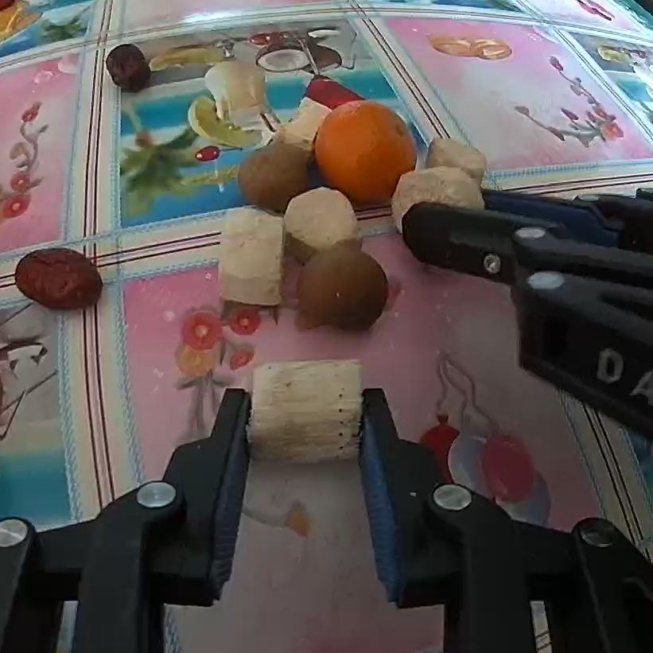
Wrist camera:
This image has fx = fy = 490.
If each object's y is its pixel distance from the top edge of the image, which is farther from zero, the pale block @ (307,406) or the orange @ (365,147)?

the pale block

If pixel rows were numbered from the bottom of the photo upward, which of the orange @ (365,147) or the pale block @ (307,406) would sit on a lower-numbered row?

the pale block

